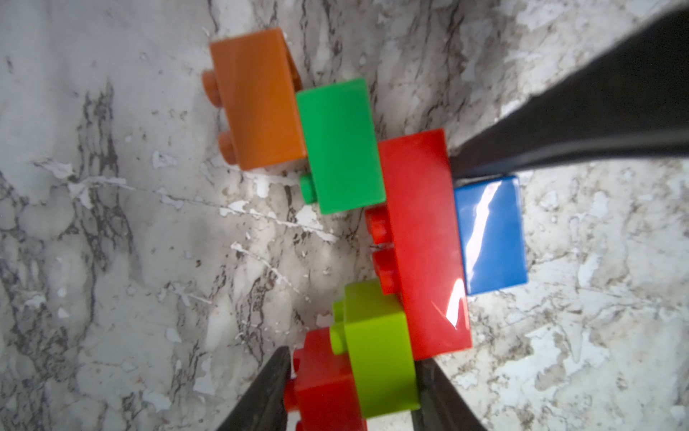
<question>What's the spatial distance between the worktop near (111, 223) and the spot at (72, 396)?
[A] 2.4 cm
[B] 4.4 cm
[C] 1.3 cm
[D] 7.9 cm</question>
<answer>D</answer>
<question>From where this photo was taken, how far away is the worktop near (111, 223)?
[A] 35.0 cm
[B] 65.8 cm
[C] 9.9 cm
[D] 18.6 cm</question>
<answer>C</answer>
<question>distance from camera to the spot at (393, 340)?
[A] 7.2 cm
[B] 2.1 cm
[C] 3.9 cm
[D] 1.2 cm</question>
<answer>A</answer>
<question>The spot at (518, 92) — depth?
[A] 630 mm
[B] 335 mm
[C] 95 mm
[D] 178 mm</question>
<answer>C</answer>
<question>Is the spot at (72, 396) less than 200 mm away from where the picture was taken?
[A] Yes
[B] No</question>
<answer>A</answer>
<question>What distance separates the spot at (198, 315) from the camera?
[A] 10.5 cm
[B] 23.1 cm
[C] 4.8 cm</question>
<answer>A</answer>
